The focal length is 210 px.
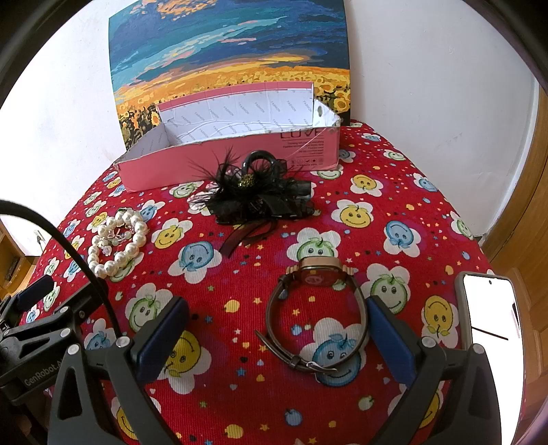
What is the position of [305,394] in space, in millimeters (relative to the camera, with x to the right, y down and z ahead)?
(15, 76, 80)

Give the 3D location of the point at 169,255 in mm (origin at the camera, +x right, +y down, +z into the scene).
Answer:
(-83, 15, 150)

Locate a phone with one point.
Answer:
[490,315]

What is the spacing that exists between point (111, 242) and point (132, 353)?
0.526 ft

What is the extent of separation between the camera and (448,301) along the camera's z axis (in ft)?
0.331

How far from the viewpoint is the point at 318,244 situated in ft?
0.488

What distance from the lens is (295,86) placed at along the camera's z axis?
0.268m

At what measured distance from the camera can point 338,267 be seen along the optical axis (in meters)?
0.110

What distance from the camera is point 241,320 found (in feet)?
0.365

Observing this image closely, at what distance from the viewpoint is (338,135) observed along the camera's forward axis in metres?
0.193

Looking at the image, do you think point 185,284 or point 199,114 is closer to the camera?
point 185,284

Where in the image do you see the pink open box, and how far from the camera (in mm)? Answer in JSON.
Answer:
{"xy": [194, 157], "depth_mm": 200}

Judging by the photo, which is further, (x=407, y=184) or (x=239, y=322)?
(x=407, y=184)

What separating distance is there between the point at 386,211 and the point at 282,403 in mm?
165

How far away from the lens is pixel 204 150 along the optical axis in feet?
0.639

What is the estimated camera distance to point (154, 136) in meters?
0.287

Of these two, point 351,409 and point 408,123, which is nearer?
point 351,409

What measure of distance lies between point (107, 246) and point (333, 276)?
0.664 feet

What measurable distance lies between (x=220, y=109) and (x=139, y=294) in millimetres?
313

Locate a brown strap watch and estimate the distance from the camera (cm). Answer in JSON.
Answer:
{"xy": [317, 308], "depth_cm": 11.4}

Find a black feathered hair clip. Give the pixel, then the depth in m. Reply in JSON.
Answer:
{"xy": [255, 192], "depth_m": 0.145}
